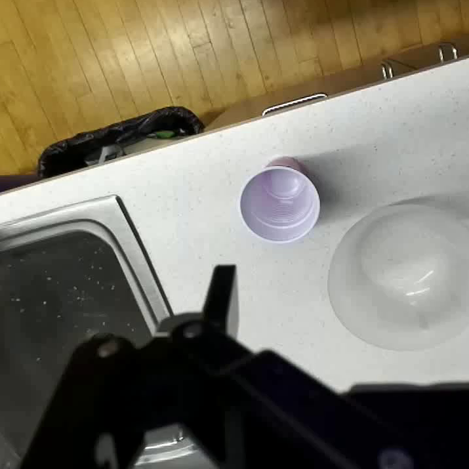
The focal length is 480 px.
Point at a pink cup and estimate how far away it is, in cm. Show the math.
Position in the image: (279, 195)
Edges: (256, 174), (306, 234)
Size in pixels = √((306 - 256)² + (234 - 174)²) = 78 px
True size ≈ 9.2 cm
Depth = focal length × true size / size in pixels = 480 × 9.2 / 78 = 56.6 cm
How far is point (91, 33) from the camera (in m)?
1.46
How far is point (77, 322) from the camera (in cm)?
81.1
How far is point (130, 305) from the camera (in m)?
0.77
